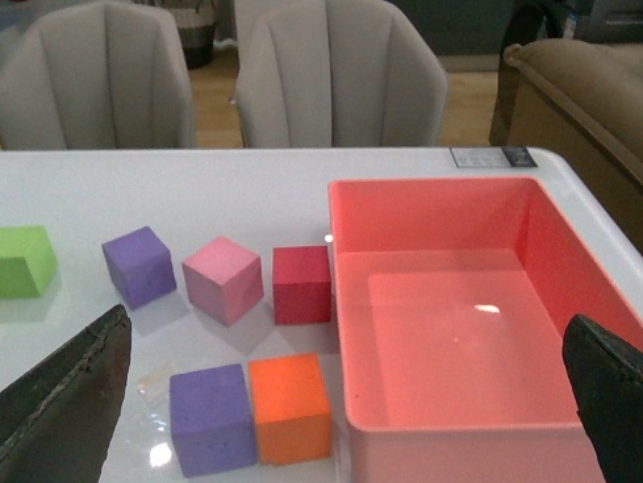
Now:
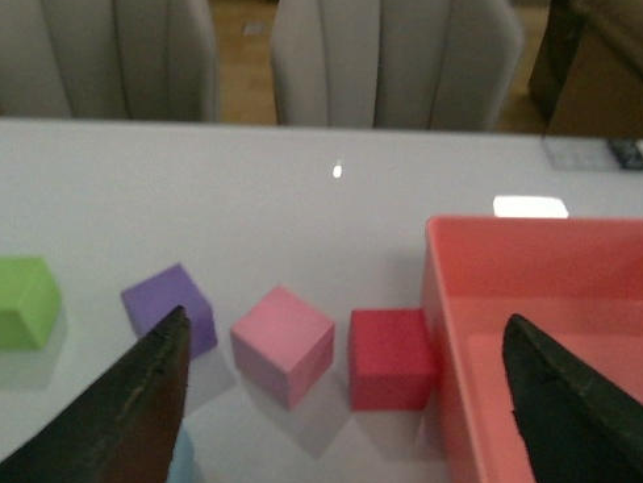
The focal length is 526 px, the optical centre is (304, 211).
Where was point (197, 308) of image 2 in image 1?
[159, 251]
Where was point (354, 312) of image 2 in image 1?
[275, 249]
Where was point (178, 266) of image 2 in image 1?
[146, 227]
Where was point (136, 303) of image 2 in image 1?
[113, 250]
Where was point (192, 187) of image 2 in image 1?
[165, 191]
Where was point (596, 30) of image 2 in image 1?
[527, 80]
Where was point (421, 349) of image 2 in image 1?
[321, 268]
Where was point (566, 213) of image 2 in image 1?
hidden
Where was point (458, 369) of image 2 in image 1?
[335, 263]
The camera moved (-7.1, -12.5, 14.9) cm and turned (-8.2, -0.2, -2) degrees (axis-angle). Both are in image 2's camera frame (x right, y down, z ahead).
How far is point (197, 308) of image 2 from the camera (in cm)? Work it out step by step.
Same point in image 1: (159, 251)
Lens distortion: small
With the camera's turn undone = (159, 251) rotated by (8.2, 0.2, 2) degrees = (161, 171)
Shift in y = 171 − 308 = -137 px
Pixels from centre = 171 − 211 = -40 px
Depth = (focal length × move down − pixels from centre × move ahead) / shift = (526 × (-12.5) − (-40) × 14.9) / (-137) = (-6575 − (-596)) / (-137) = -5979 / (-137) = 43.6 cm
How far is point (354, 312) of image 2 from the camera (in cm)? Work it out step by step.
Same point in image 1: (275, 249)
Lens distortion: small
With the camera's turn undone = (275, 249) rotated by (8.2, 0.2, 2) degrees = (277, 173)
Shift in y = 173 − 312 = -139 px
Pixels from centre = 173 − 211 = -38 px
Depth = (focal length × move down − pixels from centre × move ahead) / shift = (526 × (-12.5) − (-38) × 14.9) / (-139) = (-6575 − (-566.2)) / (-139) = -6008.8 / (-139) = 43.2 cm
